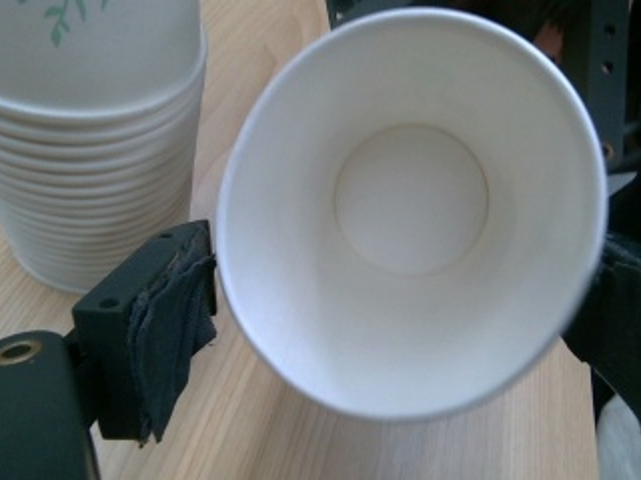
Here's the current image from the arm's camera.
Question: Report the depth value at pixel (x=119, y=231). A rough figure will do.
Answer: 150 mm

Question: camera-to-pixel (x=5, y=93) minus camera-to-pixel (x=99, y=317)? A rough figure will do.
Answer: 34 mm

Question: distance camera pixel (x=147, y=205)
A rough figure will do.
Answer: 148 mm

Question: Which one is closer up, pixel (x=57, y=357) or pixel (x=159, y=159)?
Answer: pixel (x=57, y=357)

